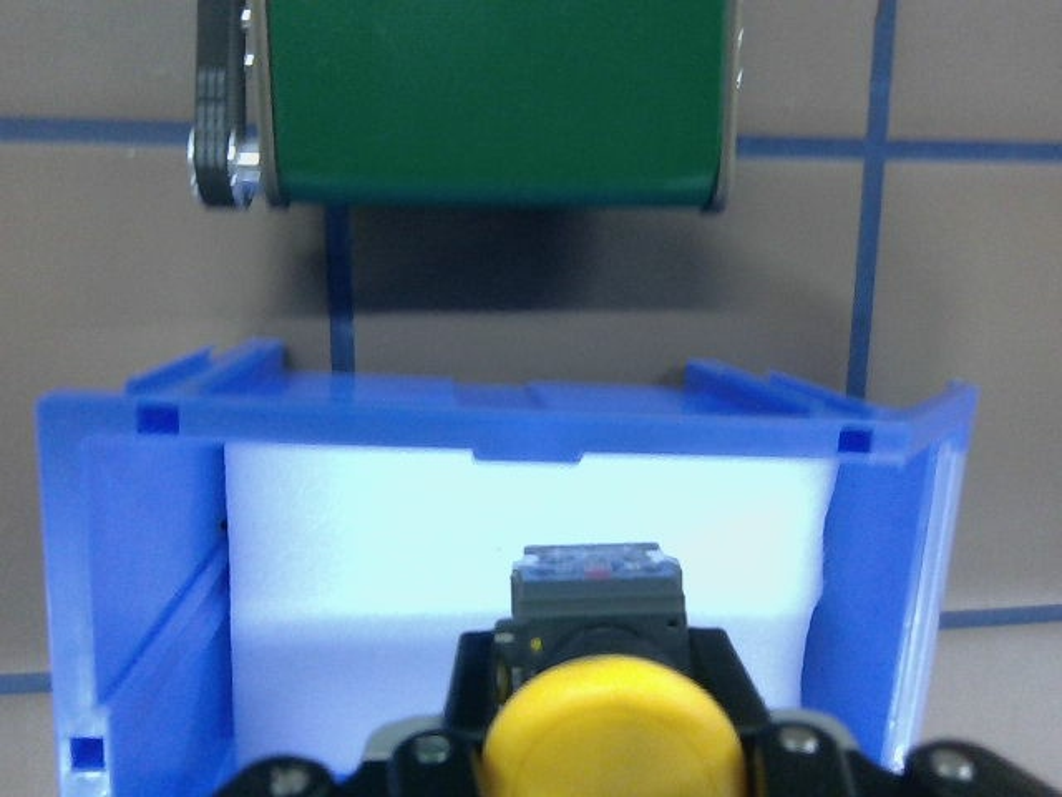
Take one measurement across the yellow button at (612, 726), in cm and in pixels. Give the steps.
Physical size ≈ 3.8 cm
Edge pixels: (490, 726), (732, 726)
Size in the image = 732 - 490 = 242 px
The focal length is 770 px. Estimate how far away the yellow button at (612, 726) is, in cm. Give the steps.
Distance from the camera = focal length × physical size / size in the image = 770 × 3.8 / 242 = 12.1 cm
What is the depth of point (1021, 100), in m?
0.35
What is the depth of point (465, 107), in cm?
25.4
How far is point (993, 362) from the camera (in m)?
0.37
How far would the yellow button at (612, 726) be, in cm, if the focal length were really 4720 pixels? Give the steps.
Distance from the camera = focal length × physical size / size in the image = 4720 × 3.8 / 242 = 74.1 cm
